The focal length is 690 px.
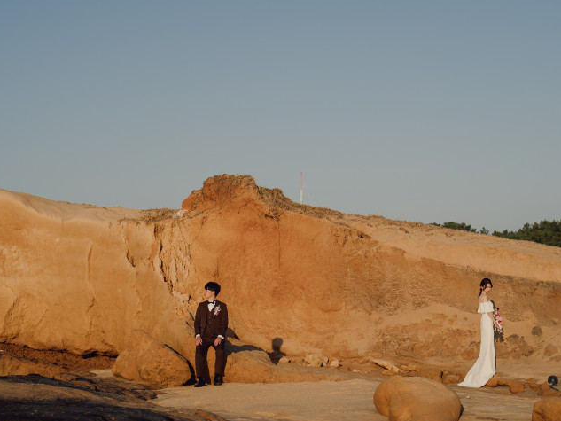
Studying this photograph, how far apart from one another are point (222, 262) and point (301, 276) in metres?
1.50

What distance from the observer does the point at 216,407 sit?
8.22 meters

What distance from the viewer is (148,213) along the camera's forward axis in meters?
13.6

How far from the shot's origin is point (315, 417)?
7.52 metres

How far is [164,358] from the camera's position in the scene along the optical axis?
395 inches

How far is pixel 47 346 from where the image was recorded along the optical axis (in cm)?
1254

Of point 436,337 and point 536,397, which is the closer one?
point 536,397

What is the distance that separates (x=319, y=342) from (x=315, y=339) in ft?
0.31

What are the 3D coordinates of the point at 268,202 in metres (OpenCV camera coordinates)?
(-0.22, -0.15, 13.37)

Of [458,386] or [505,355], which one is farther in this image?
[505,355]

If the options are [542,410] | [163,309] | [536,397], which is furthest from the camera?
[163,309]

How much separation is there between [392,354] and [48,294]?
6164 millimetres

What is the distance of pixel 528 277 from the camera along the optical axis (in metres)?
12.9

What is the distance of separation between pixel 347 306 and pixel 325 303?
16.5 inches

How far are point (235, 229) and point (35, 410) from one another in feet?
23.4

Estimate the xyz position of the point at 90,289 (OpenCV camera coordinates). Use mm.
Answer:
(-3319, 1378, 12514)

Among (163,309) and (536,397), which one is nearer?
(536,397)

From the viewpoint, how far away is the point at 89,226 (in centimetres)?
1264

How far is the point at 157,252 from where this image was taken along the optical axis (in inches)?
500

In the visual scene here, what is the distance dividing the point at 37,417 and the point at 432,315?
8.40m

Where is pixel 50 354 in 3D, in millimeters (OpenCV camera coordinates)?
(-3985, 2483, 12479)

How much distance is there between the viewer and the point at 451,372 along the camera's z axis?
1156 centimetres

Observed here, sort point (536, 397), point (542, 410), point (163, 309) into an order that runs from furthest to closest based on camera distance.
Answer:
point (163, 309) > point (536, 397) > point (542, 410)
